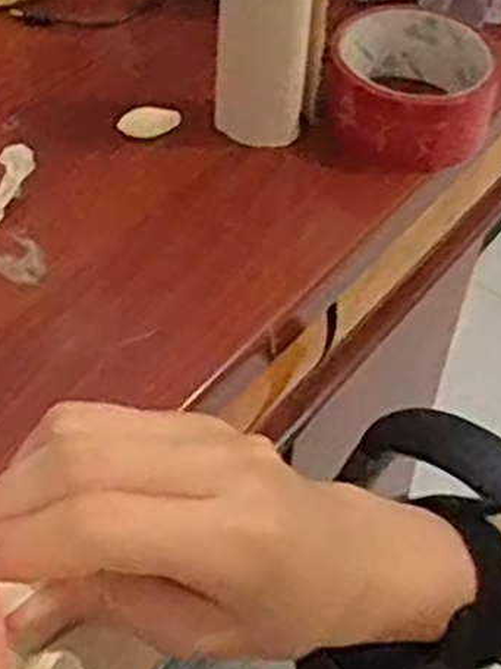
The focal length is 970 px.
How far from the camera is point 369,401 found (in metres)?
0.889

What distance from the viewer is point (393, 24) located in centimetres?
53.6

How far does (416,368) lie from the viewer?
0.874 m

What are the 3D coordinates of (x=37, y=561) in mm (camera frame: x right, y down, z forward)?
(-50, 52, 235)

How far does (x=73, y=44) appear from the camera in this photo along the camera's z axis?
0.559 meters

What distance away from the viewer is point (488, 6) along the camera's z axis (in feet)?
1.917

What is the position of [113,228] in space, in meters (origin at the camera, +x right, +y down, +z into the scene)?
(-0.069, -0.054, 0.481)

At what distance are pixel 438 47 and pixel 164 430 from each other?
1.175 ft

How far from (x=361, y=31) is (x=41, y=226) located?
21.0 centimetres

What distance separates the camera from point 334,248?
525mm

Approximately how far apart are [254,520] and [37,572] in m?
0.055

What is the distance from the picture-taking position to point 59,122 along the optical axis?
519mm

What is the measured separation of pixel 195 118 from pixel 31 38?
0.391 feet

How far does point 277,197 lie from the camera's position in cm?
51.5

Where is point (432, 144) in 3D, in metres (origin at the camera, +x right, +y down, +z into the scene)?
(0.094, -0.099, 0.500)

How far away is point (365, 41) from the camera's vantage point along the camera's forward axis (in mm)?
541

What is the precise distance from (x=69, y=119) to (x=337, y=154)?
0.486ft
